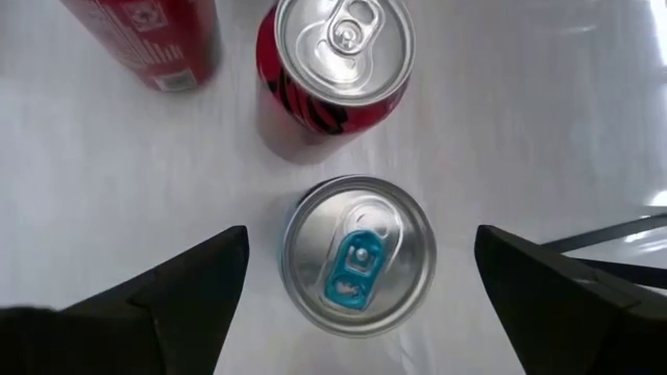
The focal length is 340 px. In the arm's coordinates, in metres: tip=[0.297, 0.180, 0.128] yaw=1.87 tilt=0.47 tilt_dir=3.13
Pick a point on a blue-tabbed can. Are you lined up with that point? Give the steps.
Blue-tabbed can: at (359, 255)
Going straight down, the gripper lands at: (360, 242)
Gap right in the image ≈ -0.001 m
Gap up in the image ≈ -0.005 m
Image right, in the arm's axes = (cos(yaw), sin(yaw)) = (cos(1.87), sin(1.87)) = (-0.295, 0.956)
Image up, in the arm's axes = (-sin(yaw), cos(yaw)) = (-0.956, -0.295)
Move = gap right * image right + gap up * image up = -0.001 * (-0.295, 0.956) + (-0.005) * (-0.956, -0.295) = (0.005, 0.001) m
Goal = tip + move = (0.297, 0.180) + (0.005, 0.001) = (0.302, 0.181) m
Distance to move = sqrt(0.005^2 + 0.001^2) = 0.005 m
Lined up (within 0.02 m)? 0.005 < 0.02, so yes
